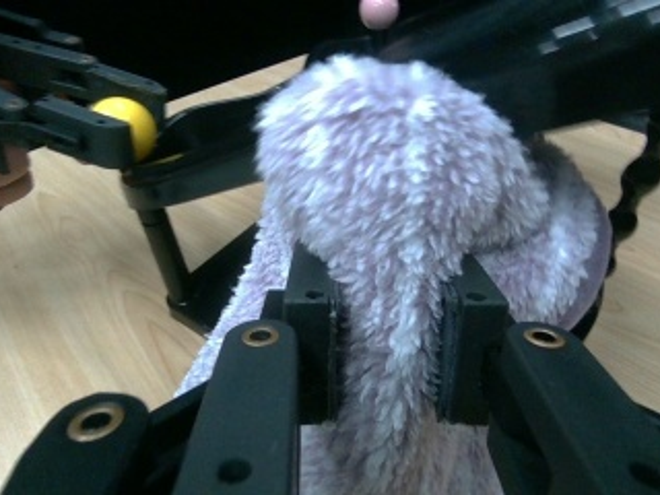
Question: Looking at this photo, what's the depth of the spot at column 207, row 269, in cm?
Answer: About 31.2 centimeters.

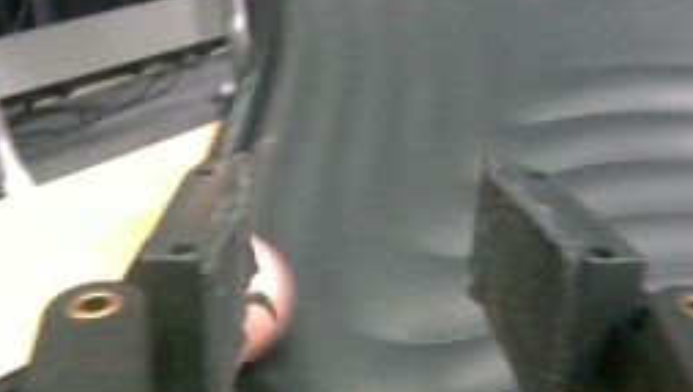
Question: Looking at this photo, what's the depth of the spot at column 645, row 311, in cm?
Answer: About 7.4 centimeters.

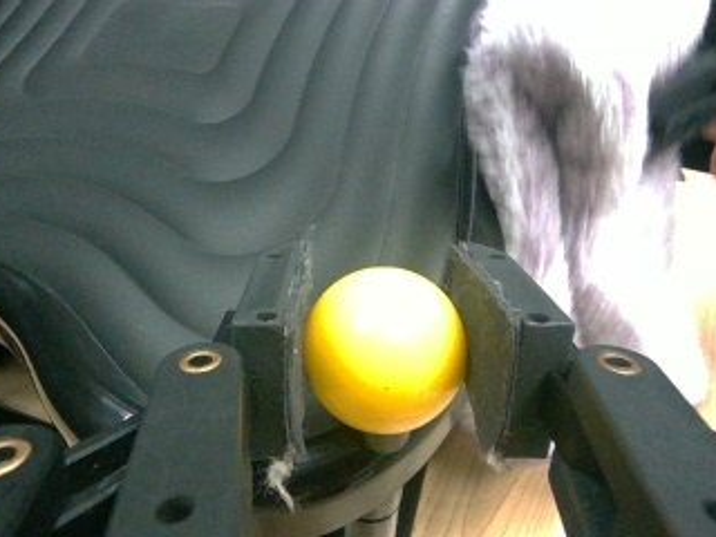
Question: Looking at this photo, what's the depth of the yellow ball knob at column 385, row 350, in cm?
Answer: About 8.4 centimeters.

